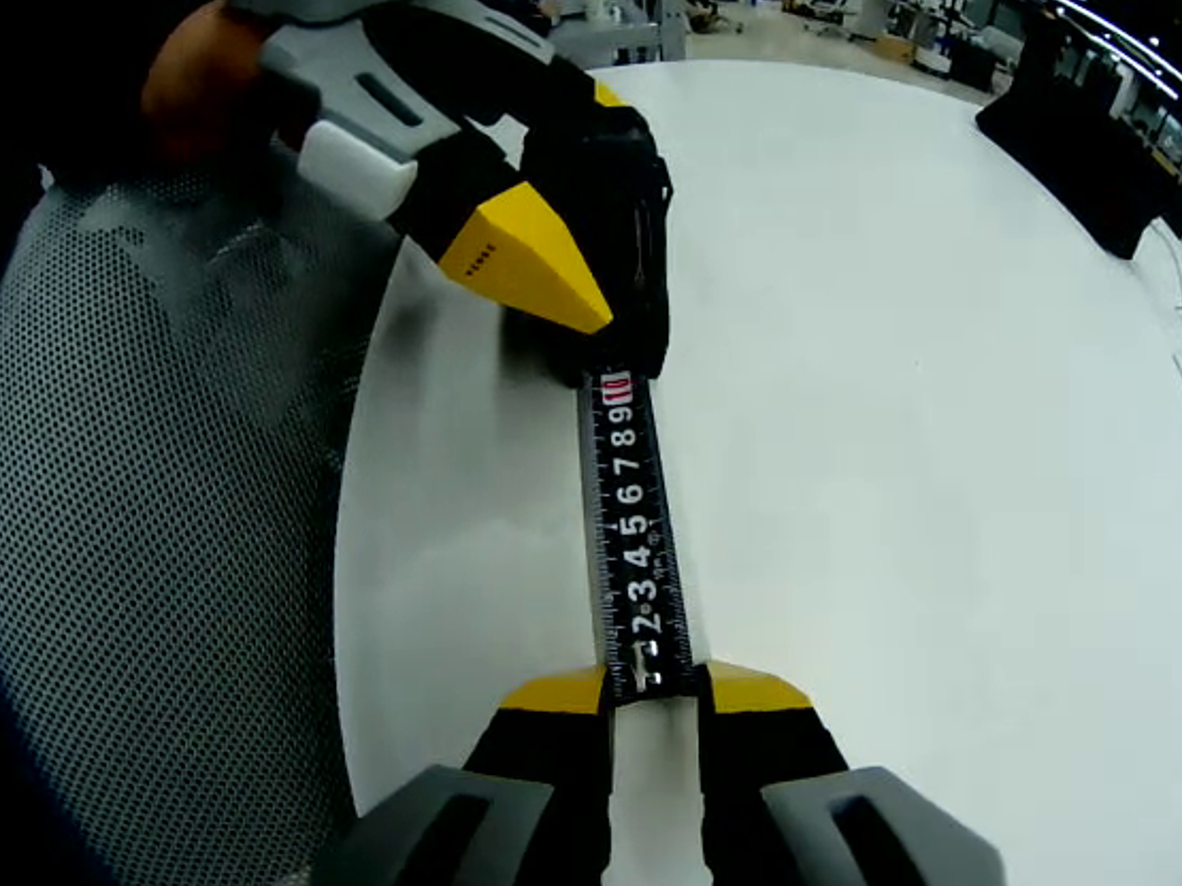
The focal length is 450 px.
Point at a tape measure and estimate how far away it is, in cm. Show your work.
Position in the image: (633, 565)
Opposite edges: (589, 540), (672, 529)
Size in the image = √((672 − 589)² + (540 − 529)²) = 84 px
True size ≈ 2.5 cm
Depth = focal length × true size / size in the image = 450 × 2.5 / 84 = 13.4 cm
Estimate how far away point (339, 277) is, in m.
0.193
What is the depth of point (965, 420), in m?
0.153
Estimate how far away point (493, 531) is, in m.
0.147
